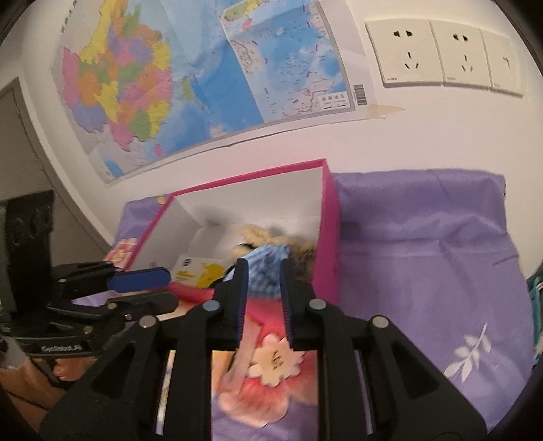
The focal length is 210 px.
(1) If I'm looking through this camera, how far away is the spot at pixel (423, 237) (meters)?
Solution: 0.216 meters
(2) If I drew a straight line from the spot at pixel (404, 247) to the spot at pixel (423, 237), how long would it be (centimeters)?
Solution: 3.6 centimeters
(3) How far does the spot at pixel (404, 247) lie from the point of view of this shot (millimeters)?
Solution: 220 millimeters
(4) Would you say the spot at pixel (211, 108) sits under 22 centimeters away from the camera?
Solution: No
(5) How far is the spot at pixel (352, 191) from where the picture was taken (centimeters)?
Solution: 27.6 centimeters
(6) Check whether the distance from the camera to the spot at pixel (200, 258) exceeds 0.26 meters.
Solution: Yes
